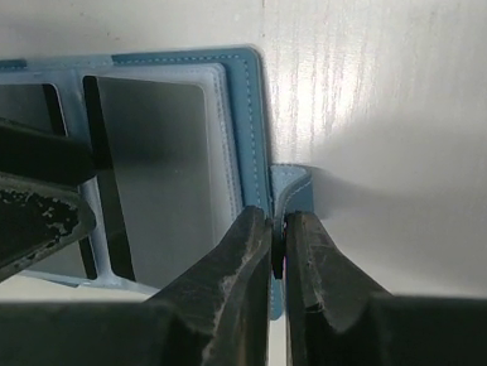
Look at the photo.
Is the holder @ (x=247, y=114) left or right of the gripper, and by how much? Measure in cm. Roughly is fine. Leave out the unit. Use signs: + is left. 1
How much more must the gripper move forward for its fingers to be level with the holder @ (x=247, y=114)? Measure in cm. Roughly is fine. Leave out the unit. 4
